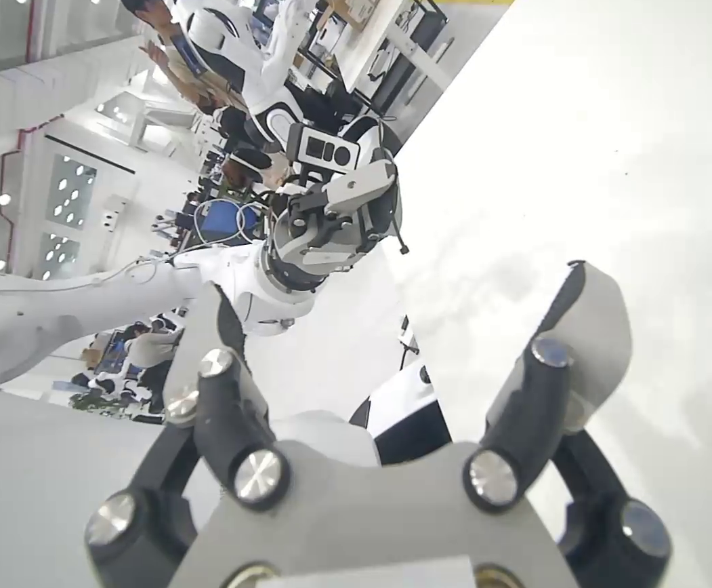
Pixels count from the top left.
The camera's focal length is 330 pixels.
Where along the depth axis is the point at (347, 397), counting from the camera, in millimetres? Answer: 1762
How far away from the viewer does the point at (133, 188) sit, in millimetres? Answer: 4972
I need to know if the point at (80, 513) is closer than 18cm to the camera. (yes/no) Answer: No
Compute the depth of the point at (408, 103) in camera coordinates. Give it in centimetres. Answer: 210.3
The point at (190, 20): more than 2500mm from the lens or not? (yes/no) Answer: No
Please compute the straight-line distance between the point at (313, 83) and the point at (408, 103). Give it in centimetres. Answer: 121.3
